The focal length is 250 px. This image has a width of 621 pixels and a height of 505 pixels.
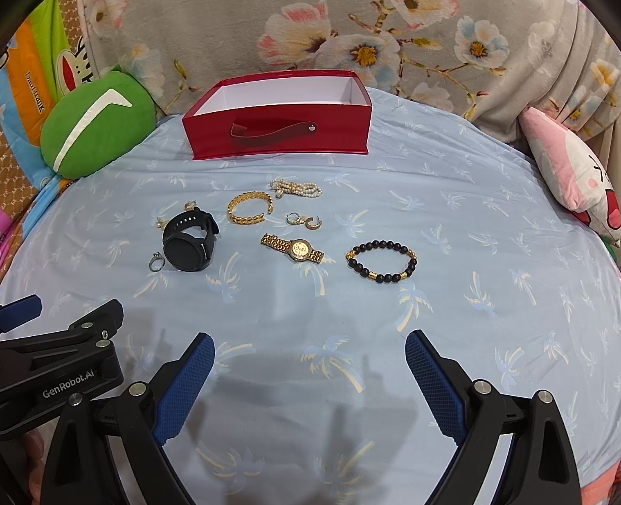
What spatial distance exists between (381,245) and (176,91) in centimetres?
69.3

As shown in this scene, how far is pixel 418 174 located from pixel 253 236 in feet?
0.94

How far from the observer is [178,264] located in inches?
9.33

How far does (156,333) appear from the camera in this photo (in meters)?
0.20

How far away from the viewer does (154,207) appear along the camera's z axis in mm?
326

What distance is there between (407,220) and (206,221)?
240 mm

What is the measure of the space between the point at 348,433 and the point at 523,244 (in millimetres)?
353

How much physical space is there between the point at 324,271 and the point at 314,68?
1.843 ft

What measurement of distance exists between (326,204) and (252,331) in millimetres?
186

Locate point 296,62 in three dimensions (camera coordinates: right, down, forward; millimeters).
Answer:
(-35, -479, 505)

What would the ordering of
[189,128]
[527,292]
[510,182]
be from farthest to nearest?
[510,182]
[189,128]
[527,292]

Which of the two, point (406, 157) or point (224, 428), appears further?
point (406, 157)

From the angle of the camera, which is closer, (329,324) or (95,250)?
(329,324)

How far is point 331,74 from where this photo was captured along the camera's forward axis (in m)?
0.49

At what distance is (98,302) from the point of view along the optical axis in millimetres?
212

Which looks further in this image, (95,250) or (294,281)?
(95,250)

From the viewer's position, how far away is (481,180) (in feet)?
1.30

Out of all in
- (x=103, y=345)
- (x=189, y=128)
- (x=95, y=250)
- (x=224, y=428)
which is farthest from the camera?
(x=189, y=128)

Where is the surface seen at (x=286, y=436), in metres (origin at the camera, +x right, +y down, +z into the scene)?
(-0.017, 0.129, 0.145)

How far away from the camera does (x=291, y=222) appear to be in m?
0.29

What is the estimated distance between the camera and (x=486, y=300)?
22.0cm

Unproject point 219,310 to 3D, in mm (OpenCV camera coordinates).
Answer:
(-83, 52, 215)

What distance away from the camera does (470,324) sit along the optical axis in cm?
20.2
